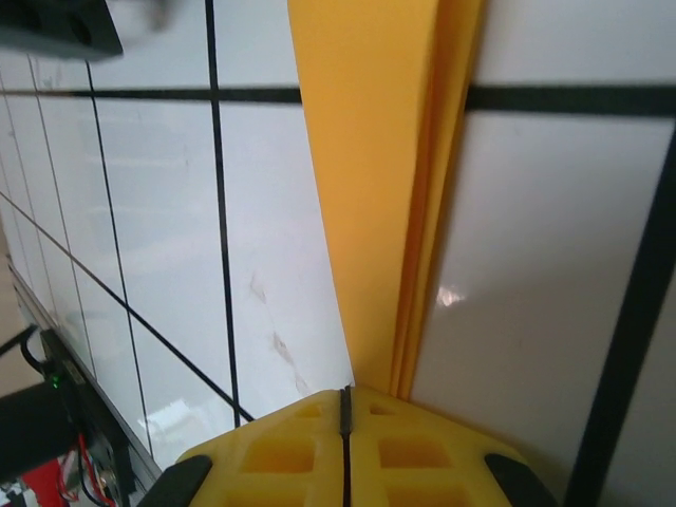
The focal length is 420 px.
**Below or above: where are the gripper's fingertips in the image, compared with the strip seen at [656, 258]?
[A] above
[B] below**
[B]

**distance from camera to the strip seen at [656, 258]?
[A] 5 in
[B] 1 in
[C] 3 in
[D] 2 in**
[D]

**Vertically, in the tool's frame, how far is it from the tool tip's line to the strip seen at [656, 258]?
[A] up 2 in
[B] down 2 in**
[A]

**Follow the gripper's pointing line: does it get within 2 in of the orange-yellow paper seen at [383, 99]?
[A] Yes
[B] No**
[B]

